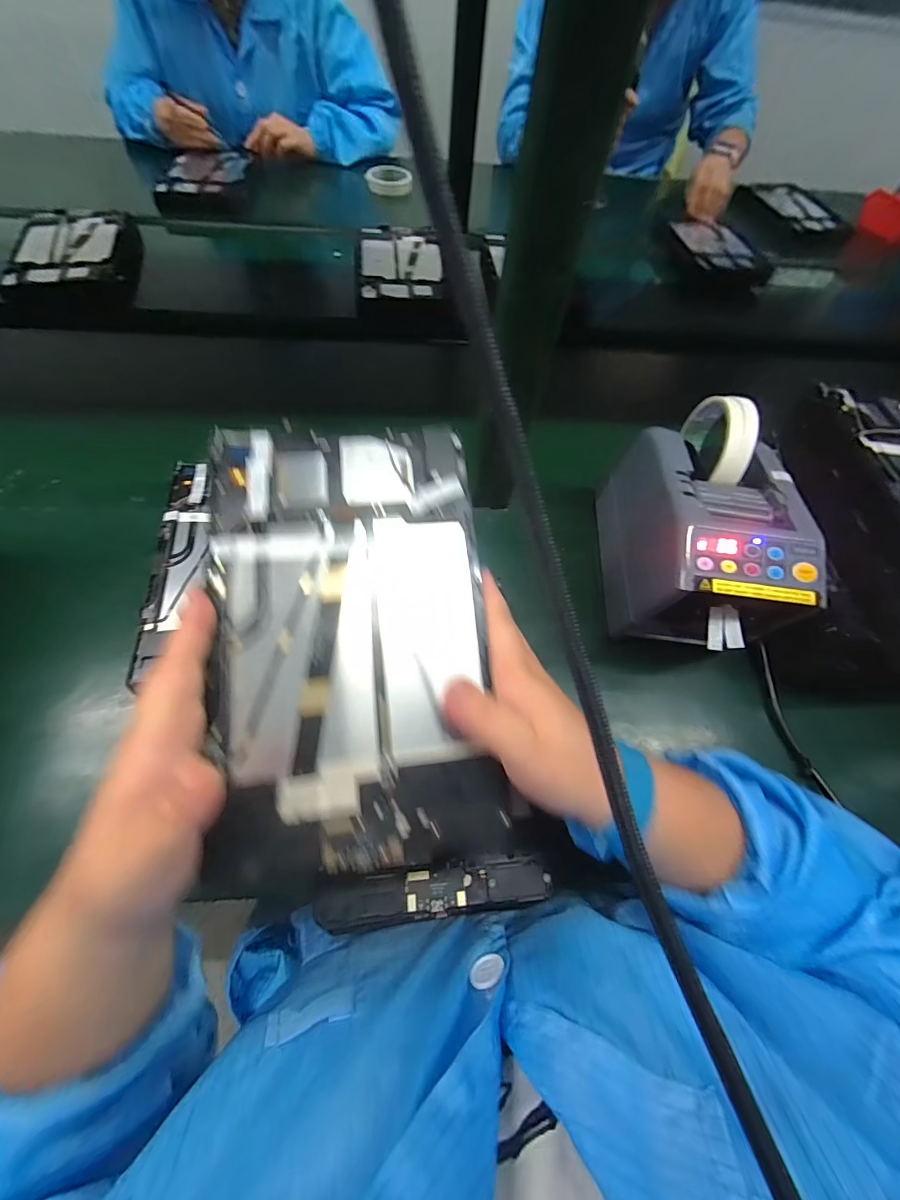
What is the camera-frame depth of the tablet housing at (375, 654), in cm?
23.0
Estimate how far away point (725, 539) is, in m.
0.30
